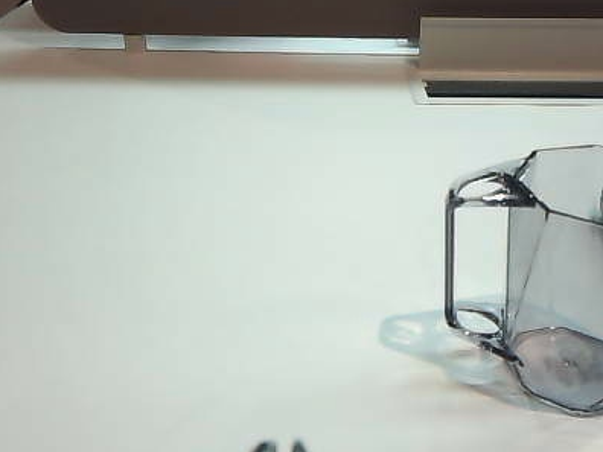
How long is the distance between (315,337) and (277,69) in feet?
1.431

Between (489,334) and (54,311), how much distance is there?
23.0 cm

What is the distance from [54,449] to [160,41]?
0.580m

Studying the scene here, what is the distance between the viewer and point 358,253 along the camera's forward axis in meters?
0.428

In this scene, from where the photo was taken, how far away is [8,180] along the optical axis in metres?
0.519

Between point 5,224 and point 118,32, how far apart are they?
376mm

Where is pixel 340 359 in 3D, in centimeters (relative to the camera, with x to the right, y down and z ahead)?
(1.9, 6.7, 34.7)

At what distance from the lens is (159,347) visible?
0.359 metres

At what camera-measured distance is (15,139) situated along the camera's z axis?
58.2cm

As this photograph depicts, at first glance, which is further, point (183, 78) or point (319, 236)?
point (183, 78)

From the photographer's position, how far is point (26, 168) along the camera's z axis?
0.536 m

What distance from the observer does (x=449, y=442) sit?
0.986 ft

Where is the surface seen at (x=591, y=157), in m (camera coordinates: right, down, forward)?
(0.136, -0.032, 0.315)

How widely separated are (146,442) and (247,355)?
0.215 ft

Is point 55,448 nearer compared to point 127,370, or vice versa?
point 55,448

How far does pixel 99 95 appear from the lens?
2.193ft

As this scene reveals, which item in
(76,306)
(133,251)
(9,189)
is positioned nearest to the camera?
(76,306)

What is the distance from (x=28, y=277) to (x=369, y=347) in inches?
8.02

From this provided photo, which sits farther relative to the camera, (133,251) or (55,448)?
(133,251)

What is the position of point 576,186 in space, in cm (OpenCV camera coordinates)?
(13.1, -1.9, 32.2)

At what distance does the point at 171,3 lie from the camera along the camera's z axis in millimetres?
750

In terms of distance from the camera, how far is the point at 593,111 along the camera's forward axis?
0.623 meters

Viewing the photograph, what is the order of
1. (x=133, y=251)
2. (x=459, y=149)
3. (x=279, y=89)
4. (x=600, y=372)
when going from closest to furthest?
(x=600, y=372), (x=133, y=251), (x=459, y=149), (x=279, y=89)
